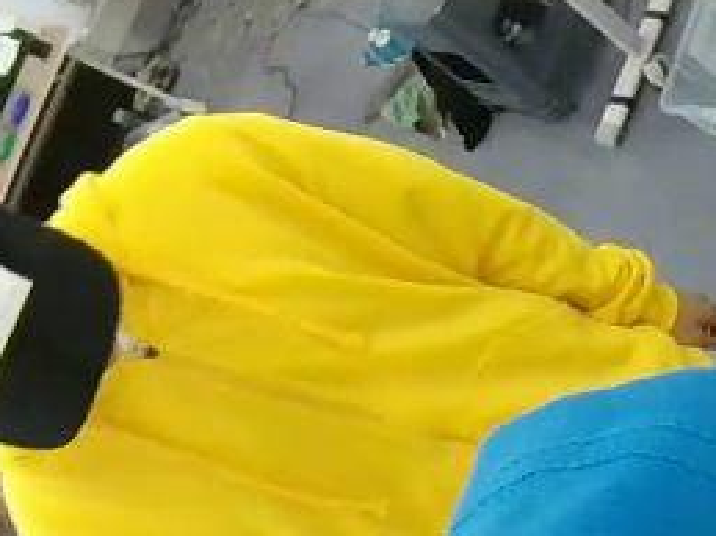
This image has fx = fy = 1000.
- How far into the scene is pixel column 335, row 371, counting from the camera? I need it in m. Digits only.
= 0.792
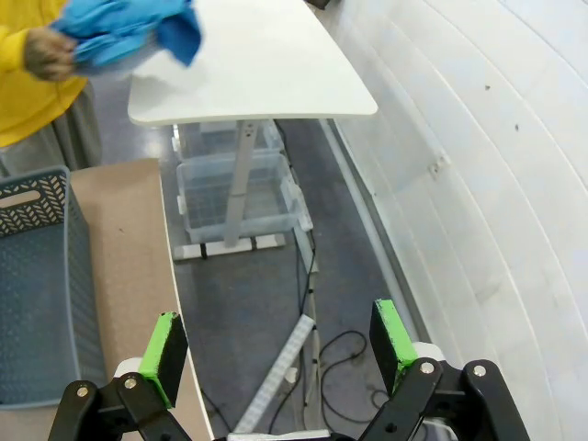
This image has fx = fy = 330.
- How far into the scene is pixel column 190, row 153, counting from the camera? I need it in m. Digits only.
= 1.634
